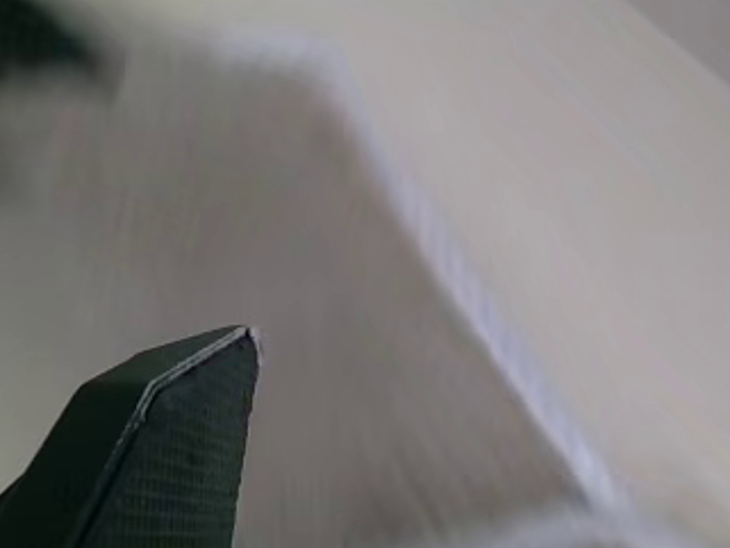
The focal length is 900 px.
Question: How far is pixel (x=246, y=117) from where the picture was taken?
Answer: 31 centimetres

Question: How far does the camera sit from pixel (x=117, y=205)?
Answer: 25 centimetres

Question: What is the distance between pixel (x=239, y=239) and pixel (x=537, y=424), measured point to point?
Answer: 10 centimetres

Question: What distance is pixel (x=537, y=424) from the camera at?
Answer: 22 centimetres

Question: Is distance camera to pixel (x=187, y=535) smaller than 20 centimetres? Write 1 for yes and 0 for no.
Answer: 1

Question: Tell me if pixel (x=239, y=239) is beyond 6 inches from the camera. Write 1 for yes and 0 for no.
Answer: 1

